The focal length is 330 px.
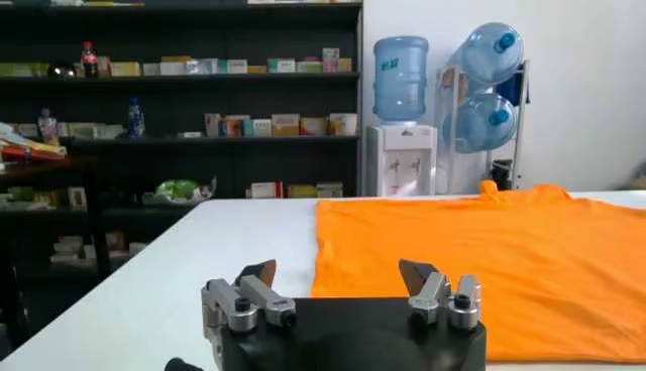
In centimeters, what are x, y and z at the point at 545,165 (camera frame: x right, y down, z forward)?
(136.6, -15.4, 203.0)

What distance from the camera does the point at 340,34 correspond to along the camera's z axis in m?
1.798

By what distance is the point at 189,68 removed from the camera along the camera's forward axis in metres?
1.638

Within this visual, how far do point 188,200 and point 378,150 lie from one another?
3.319 ft

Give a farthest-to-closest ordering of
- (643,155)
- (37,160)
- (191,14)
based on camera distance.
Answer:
(643,155)
(191,14)
(37,160)

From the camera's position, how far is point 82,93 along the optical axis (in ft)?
6.056

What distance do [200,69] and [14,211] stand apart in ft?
4.198

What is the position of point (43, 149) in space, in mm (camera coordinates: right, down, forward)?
(-1192, -176, 1406)

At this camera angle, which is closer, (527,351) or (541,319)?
(527,351)

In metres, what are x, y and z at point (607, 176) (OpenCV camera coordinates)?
(1.775, -0.087, 2.061)

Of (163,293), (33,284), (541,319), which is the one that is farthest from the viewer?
(33,284)

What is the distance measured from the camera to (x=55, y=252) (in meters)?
1.991

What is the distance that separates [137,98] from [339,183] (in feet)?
4.049

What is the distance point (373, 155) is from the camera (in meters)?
1.671

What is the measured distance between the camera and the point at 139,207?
70.06 inches

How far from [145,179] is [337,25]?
1398 millimetres

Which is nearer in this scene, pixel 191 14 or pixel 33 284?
pixel 191 14

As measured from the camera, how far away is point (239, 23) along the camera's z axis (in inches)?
67.50

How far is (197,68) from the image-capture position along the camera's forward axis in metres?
1.640

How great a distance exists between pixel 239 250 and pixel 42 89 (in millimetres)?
2050

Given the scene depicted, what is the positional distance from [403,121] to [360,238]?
1288mm

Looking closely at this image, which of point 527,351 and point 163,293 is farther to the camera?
point 163,293

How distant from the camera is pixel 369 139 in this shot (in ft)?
5.664
